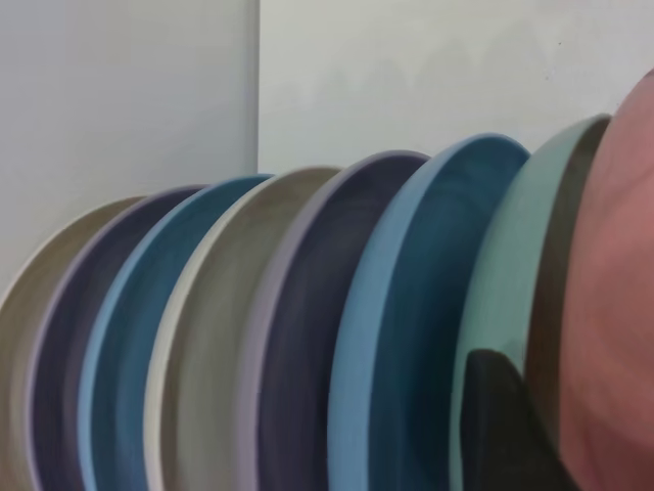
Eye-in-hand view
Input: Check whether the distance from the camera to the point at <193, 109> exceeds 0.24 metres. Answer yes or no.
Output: Yes
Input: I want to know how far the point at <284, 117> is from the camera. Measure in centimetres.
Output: The depth is 44.0 centimetres.
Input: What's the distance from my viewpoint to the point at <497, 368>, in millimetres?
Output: It's about 115 millimetres away.
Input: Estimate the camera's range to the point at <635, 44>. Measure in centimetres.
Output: Somewhere near 31.8 centimetres.
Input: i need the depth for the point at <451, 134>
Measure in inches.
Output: Estimated at 14.7 inches.
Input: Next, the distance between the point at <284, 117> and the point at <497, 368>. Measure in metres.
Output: About 0.351 metres, straight-line.
